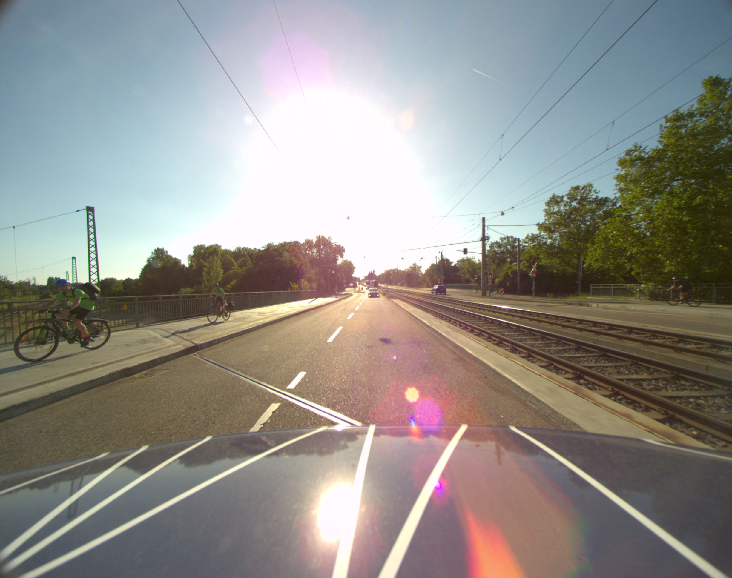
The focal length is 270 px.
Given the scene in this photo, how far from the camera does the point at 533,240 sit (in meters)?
40.1

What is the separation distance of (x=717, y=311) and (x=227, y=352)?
23042mm

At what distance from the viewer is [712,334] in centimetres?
926

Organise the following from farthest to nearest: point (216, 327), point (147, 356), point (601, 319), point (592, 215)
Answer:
point (592, 215), point (601, 319), point (216, 327), point (147, 356)

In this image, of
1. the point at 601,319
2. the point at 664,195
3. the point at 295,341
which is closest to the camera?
the point at 295,341

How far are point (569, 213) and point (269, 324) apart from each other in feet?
130

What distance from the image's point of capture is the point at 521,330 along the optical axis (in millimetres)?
9805

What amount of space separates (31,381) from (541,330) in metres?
12.4

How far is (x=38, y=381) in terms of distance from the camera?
497 cm

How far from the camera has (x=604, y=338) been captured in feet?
27.2

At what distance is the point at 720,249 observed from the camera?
46.3 ft

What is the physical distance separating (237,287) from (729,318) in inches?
2024

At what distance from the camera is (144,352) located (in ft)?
23.1

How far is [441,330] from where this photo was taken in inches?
373

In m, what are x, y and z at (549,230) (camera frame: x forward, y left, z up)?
(36.05, -24.83, 7.95)

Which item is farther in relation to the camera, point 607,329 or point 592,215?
point 592,215

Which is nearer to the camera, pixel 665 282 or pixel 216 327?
pixel 216 327

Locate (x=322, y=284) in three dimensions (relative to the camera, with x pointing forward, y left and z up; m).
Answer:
(49.21, 7.84, 0.68)

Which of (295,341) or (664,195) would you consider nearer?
(295,341)

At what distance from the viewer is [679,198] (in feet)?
49.2

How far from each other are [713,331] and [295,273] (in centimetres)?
4627

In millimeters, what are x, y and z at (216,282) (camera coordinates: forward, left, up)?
(62083, 33500, 1423)

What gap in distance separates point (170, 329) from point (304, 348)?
6.67 m
